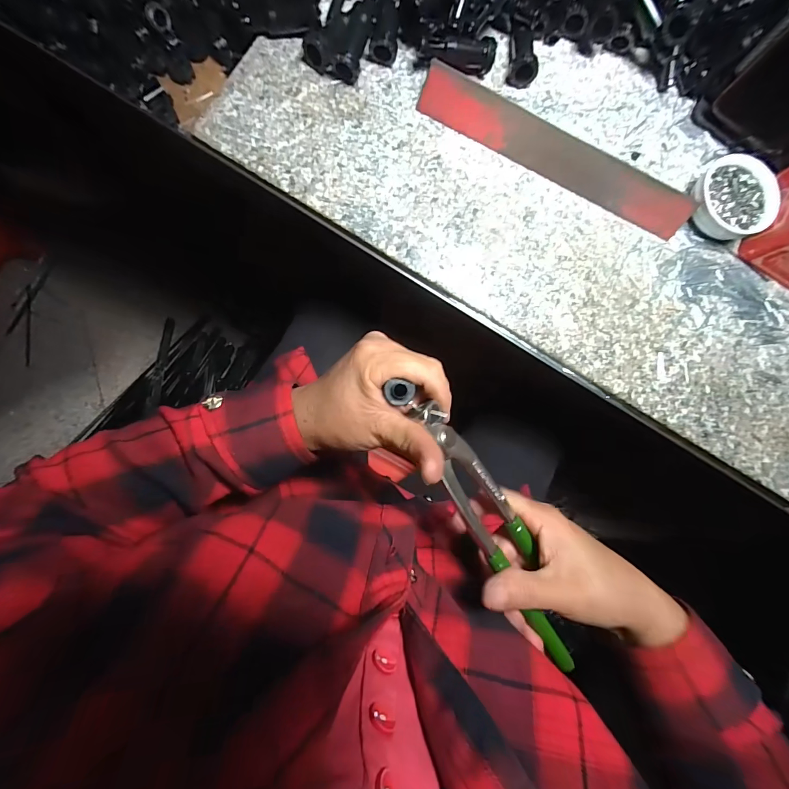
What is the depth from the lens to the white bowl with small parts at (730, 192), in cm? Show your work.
Edges: (691, 194), (781, 194)
Real span across the line of sight ≈ 8.2 cm
Span in pixels = 781 − 691 = 90 px
Focal length ≈ 370 px
Distance = focal length × real span / span in pixels = 370 × 8.2 / 90 = 33.7 cm
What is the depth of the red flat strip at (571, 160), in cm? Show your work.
Edges: (423, 84), (685, 221)
Real span across the line of sight ≈ 25.7 cm
Span in pixels = √((685 − 423)² + (221 − 84)²) = 296 px
Distance = focal length × real span / span in pixels = 370 × 25.7 / 296 = 32.1 cm
